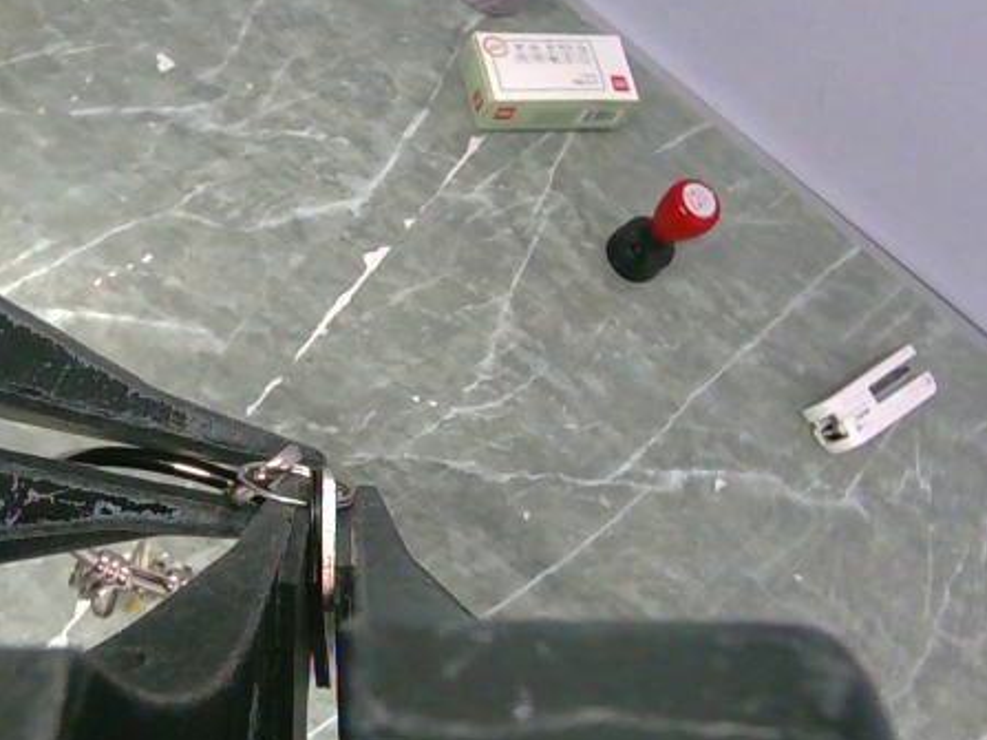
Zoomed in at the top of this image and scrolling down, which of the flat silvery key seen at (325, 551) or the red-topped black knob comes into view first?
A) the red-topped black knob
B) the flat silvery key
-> A
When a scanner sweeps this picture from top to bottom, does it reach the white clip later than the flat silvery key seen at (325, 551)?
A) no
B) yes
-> A
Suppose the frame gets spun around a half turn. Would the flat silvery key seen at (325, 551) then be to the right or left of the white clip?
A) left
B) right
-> B
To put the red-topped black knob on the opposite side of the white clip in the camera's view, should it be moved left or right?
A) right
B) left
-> A
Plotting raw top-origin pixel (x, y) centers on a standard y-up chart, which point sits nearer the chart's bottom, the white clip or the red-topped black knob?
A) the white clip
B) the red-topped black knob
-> B
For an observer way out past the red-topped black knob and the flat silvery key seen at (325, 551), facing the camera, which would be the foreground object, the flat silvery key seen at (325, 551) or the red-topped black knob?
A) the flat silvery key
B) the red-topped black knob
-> B
